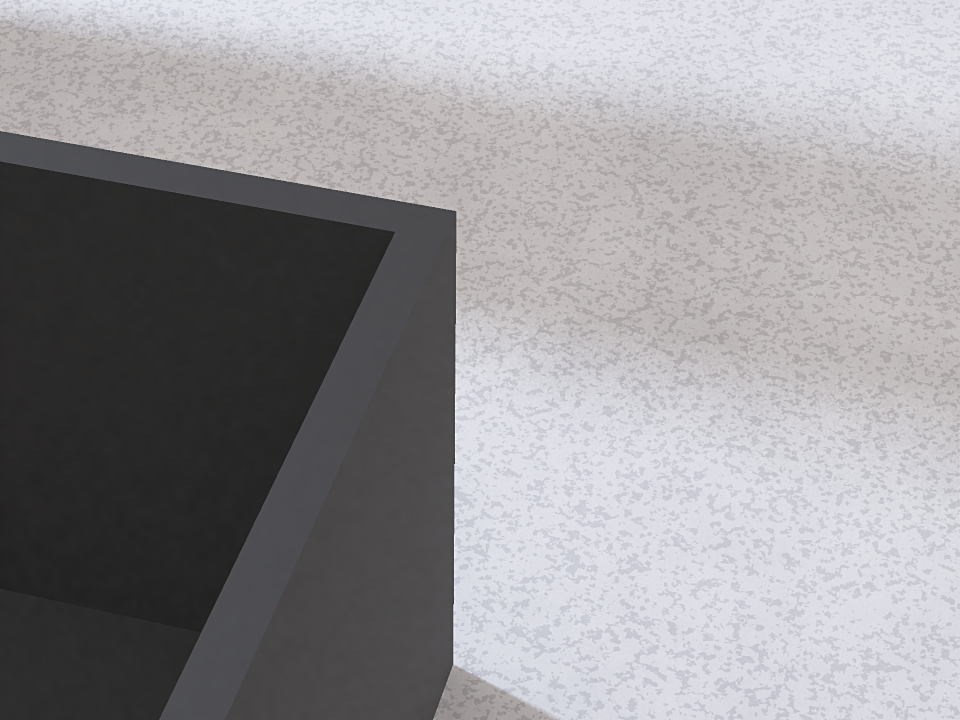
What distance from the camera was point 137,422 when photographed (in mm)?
421

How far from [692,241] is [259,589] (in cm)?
27.6

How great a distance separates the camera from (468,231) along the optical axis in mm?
567

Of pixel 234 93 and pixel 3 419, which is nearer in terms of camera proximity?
pixel 3 419

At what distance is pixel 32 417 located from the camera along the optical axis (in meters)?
0.429

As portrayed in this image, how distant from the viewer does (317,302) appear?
388 millimetres

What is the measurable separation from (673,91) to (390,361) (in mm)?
286

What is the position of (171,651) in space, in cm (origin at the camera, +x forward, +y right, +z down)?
(45.5, -6.5, 6.1)

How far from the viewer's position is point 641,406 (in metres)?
0.517

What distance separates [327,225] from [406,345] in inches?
1.21

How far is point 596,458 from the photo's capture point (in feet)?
1.653

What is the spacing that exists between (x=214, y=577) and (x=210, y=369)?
0.191 ft

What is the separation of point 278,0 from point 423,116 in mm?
74

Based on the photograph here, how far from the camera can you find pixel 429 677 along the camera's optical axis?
0.433 m

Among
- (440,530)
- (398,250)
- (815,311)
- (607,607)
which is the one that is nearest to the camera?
(398,250)

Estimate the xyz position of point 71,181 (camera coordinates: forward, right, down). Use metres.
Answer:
(0.385, -0.072, -0.032)

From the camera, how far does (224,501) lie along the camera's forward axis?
430 mm

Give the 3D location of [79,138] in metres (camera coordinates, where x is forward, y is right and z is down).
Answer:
(0.595, -0.110, -0.061)

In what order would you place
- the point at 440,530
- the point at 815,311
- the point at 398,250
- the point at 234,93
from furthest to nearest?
the point at 234,93
the point at 815,311
the point at 440,530
the point at 398,250

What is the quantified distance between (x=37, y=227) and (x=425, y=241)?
2.95 inches

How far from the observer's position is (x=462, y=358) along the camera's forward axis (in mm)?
530

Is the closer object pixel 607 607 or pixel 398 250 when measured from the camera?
pixel 398 250

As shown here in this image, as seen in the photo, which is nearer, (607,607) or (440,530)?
(440,530)
